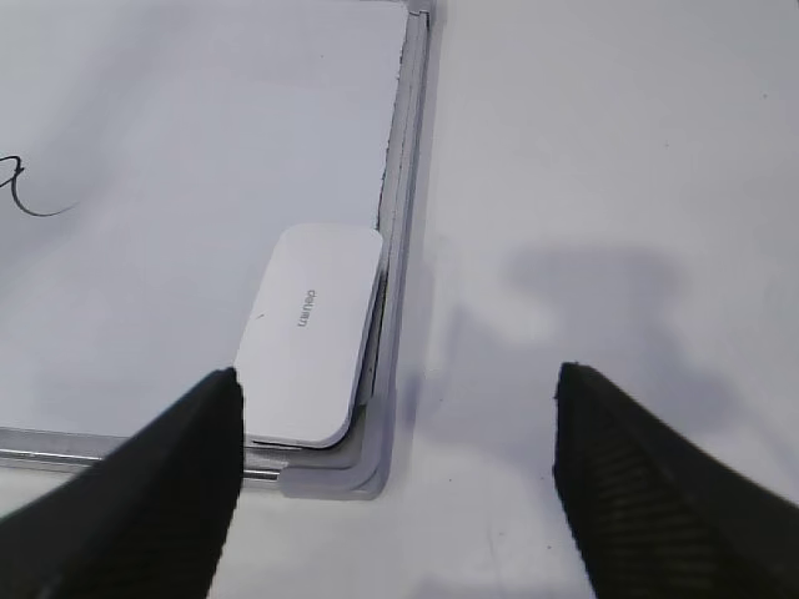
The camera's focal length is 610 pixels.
> How far do I shift left or right to line up with the eraser at (308, 332) (inches)? Just the number. Positive means left.
+1.6
> How far do I shift left or right to line up with the blackboard at (186, 162) (inches)? Just the number. Positive means left.
+5.6
> How much further along its pointing direction must the tool tip go to reach the level of the blackboard at (186, 162) (inches)? Just the number.
13.1
> From where this photo was taken, how far away is the eraser at (308, 332) (inches)? Just the number.
12.1
